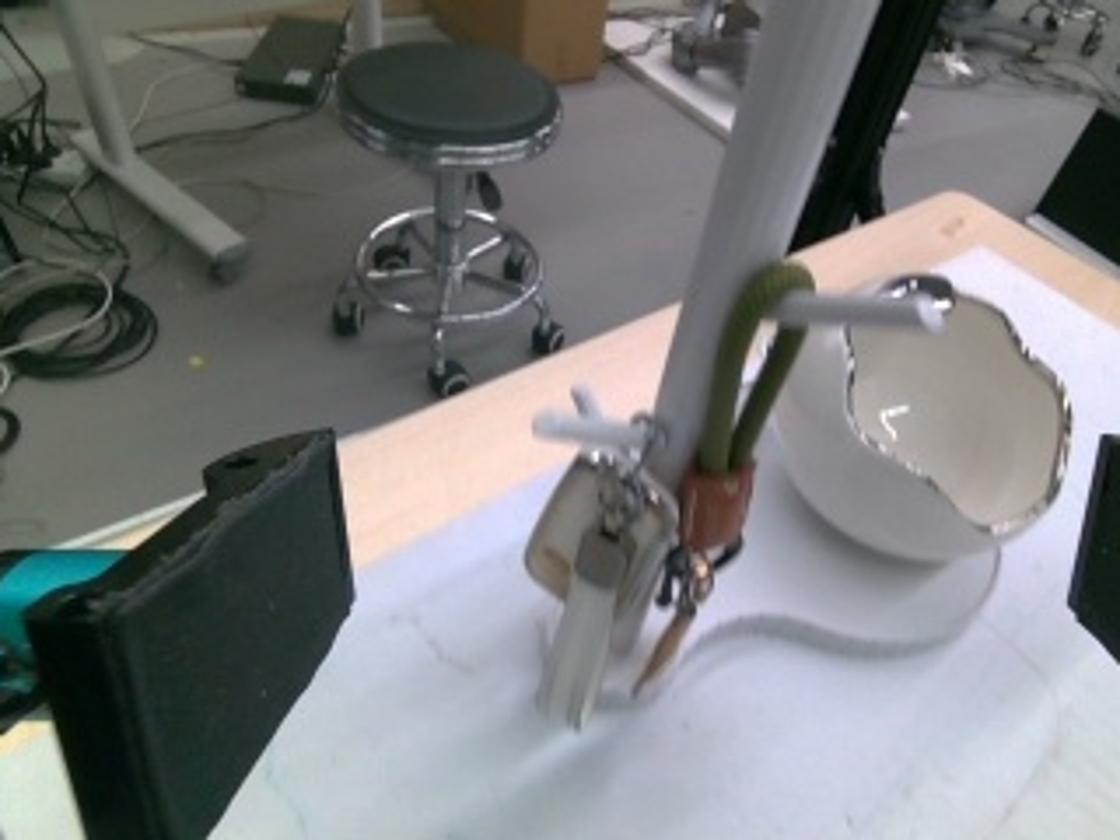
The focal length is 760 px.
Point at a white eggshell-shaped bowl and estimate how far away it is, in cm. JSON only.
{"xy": [918, 414], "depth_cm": 38.6}
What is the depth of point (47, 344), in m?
1.202
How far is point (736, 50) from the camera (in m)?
2.235
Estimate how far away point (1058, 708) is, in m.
0.340
